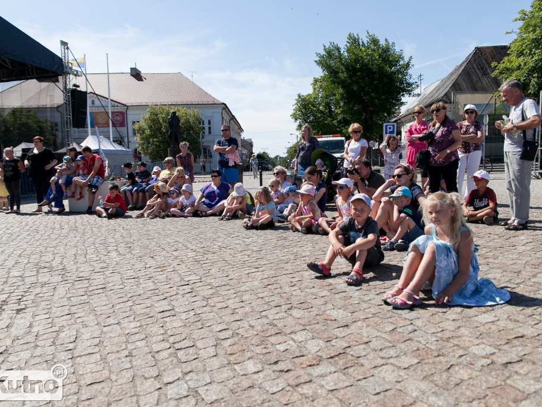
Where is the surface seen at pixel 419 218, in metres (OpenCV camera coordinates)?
(2.00, 0.20, 5.47)

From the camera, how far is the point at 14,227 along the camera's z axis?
882 cm

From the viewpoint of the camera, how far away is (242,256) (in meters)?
5.48

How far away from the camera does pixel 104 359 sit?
270cm

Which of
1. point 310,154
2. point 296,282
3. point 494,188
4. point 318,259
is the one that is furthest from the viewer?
point 494,188

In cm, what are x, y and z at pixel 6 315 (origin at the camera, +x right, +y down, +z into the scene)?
(-234, 99, 358)

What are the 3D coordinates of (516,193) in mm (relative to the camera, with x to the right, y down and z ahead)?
(3661, -156, 6060)

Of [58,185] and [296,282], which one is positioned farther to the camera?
[58,185]

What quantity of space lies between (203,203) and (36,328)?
22.9 feet

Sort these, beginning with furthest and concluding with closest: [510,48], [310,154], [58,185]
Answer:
[510,48] → [58,185] → [310,154]

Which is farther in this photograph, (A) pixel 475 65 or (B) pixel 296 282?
(A) pixel 475 65

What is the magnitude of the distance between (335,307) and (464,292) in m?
1.09

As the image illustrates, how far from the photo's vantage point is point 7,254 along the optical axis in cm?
610

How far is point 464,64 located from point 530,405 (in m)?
48.1

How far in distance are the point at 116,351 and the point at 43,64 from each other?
16898mm

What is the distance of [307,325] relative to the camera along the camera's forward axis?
3.09m

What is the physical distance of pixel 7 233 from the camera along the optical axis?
8.04 meters

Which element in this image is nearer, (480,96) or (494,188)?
(494,188)

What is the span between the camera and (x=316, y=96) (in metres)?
47.0

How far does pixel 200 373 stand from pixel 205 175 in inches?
1814

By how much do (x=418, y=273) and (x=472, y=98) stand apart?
44440 mm

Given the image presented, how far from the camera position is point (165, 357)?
8.83ft

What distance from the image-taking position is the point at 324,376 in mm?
2375
